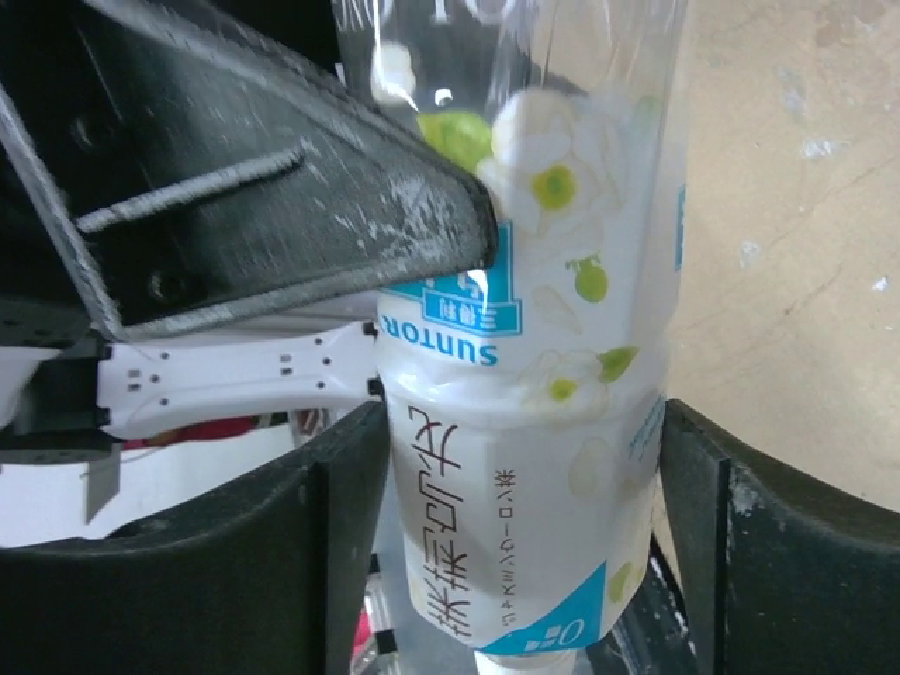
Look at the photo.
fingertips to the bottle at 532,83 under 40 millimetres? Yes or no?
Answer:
No.
